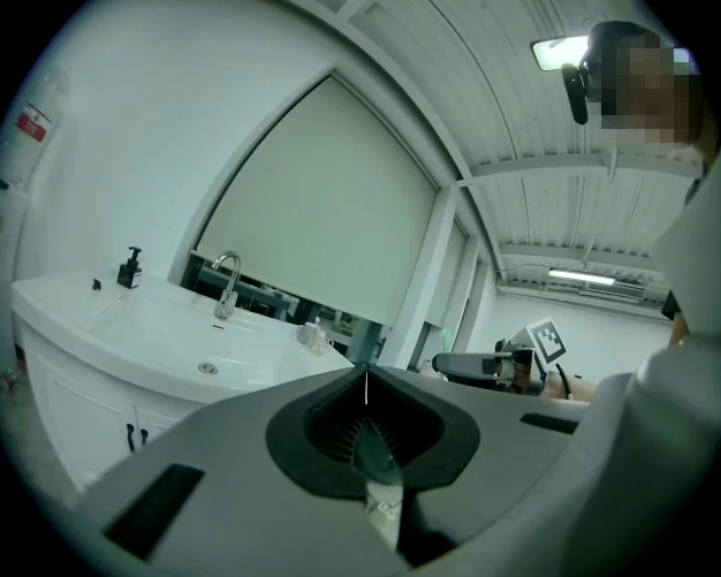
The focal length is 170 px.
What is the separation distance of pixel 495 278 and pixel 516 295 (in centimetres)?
75.5

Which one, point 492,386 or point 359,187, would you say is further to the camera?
point 359,187

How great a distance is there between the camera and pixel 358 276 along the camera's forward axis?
1254 millimetres

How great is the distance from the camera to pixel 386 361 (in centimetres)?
150.5

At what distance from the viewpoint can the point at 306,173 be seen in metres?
0.907

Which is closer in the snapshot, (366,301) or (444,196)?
(366,301)

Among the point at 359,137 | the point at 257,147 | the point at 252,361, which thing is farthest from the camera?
the point at 359,137

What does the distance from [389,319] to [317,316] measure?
2.246 feet

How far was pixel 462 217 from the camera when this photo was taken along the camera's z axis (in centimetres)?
207.3

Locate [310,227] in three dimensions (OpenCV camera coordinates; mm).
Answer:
(-299, -364, 983)

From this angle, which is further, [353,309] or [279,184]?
[353,309]

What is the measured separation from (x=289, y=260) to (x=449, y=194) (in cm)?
180.5

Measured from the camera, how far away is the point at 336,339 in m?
1.984

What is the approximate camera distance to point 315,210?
981mm

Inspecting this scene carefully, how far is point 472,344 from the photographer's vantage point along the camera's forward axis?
8.957ft

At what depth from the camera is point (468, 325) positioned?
264.6 centimetres

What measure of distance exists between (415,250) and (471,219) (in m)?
1.213

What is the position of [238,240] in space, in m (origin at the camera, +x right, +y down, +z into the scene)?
(-0.614, -0.243, 0.760)

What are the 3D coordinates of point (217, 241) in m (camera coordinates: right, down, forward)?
(-0.702, -0.229, 0.697)

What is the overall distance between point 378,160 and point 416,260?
973 millimetres

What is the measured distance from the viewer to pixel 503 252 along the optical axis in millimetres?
2509

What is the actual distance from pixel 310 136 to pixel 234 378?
51.89 inches

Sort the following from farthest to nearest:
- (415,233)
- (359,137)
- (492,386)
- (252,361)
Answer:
(415,233), (359,137), (252,361), (492,386)
